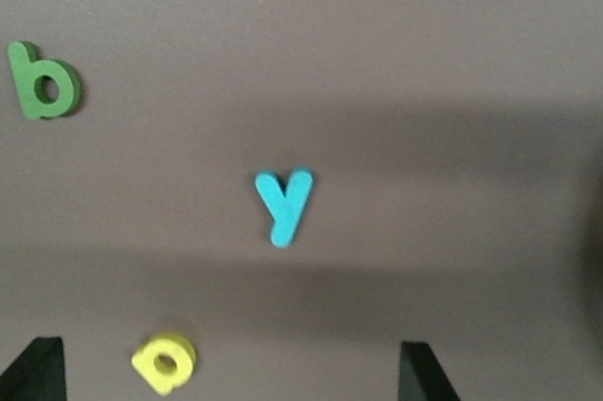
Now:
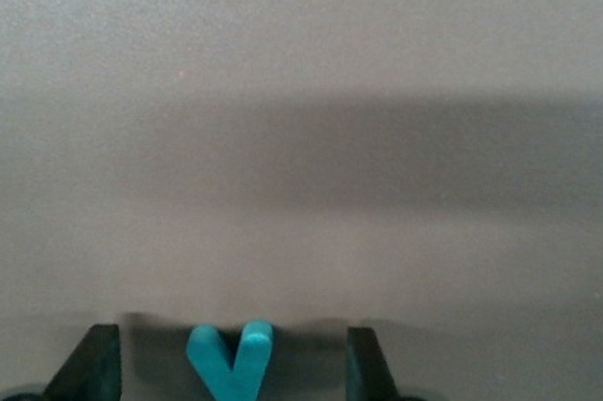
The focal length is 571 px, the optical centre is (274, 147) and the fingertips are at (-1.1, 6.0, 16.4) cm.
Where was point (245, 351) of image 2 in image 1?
[294, 183]
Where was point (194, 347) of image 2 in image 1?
[261, 180]
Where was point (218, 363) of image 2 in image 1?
[275, 192]
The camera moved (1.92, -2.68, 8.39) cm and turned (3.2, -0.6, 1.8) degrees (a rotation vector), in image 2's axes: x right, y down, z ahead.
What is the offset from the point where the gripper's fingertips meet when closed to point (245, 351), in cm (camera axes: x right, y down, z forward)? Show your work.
Match in image 1: (294, 183)
Lens distortion: small
Without the rotation = (294, 183) rotated by (-3.2, 0.6, -1.8) degrees = (302, 214)
Shift in y = 214 - 351 = -137 px
Pixels from centre = 214 - 147 = 67 px
Depth = (focal length · move down - pixels from centre · move ahead) / shift = (571 · (-2.68) - 67 · 8.39) / (-137) = (-1530.28 - 562.13) / (-137) = -2092.41 / (-137) = 15.3 cm
Right of the camera = (x - centre x) · depth / focal length = (245 - 274) · 15.3 / 571 = -0.8 cm
Down from the camera = (y - centre y) · depth / focal length = (351 - 147) · 15.3 / 571 = 5.5 cm
Offset = (right, down, depth) - fingertips = (-0.8, 5.5, 15.3) - (-1.1, 6.0, 16.4) = (0.3, -0.5, -1.1) cm
Between the fingers? yes
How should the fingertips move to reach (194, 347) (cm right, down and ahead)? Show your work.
Match in image 1: (261, 180)
Lens distortion: small
Without the rotation = (261, 180) rotated by (-3.2, 0.6, -1.8) degrees = (268, 212)
Shift in y = 212 - 347 = -135 px
Pixels from centre = 212 - 147 = 65 px
Depth = (focal length · move down - pixels from centre · move ahead) / shift = (571 · (-2.68) - 65 · 8.39) / (-135) = (-1530.28 - 545.35) / (-135) = -2075.63 / (-135) = 15.4 cm
Right of the camera = (x - centre x) · depth / focal length = (194 - 274) · 15.4 / 571 = -2.2 cm
Down from the camera = (y - centre y) · depth / focal length = (347 - 147) · 15.4 / 571 = 5.4 cm
Offset = (right, down, depth) - fingertips = (-2.2, 5.4, 15.4) - (-1.1, 6.0, 16.4) = (-1.1, -0.6, -1.0) cm
Between the fingers? yes
